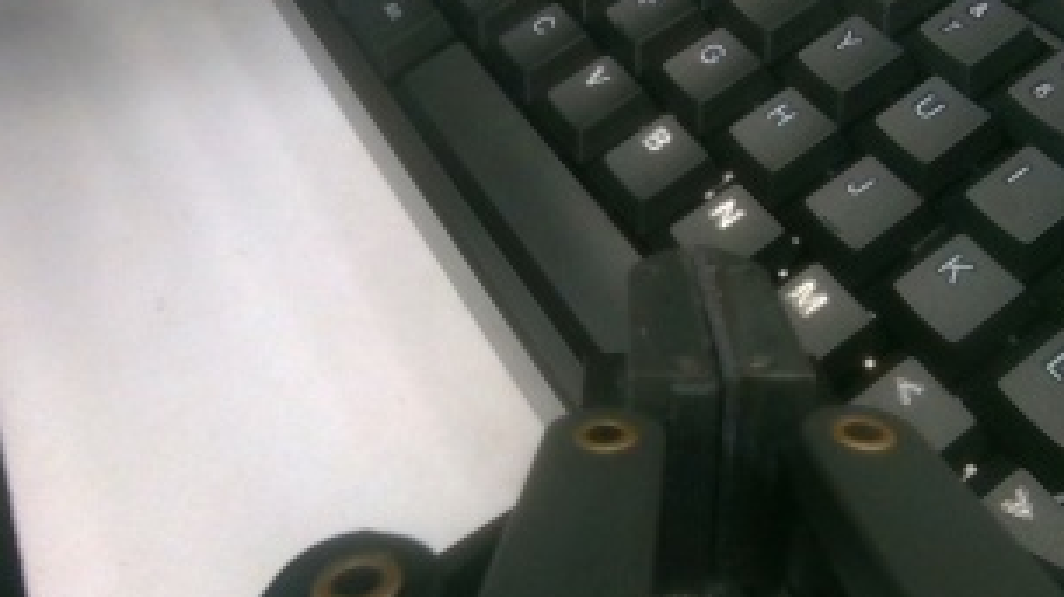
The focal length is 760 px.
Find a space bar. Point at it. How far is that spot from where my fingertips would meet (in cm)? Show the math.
Where the fingertips would meet: at (683, 302), depth ≈ 11.2 cm
Space bar: at (570, 253), depth ≈ 12.3 cm
Ahead = object depth − fingertip depth = 12.3 − 11.2 = 1.1 cm
Right of the fingertips ≈ -1.7 cm
Down from the fingertips ≈ -0.7 cm
Straight-line distance = √(ahead² + right² + down²) = √(1.1² + (-1.7)² + (-0.7)²) = 2.1 cm
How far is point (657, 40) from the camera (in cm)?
14.0
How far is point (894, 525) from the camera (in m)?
0.06
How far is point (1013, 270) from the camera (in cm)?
11.0
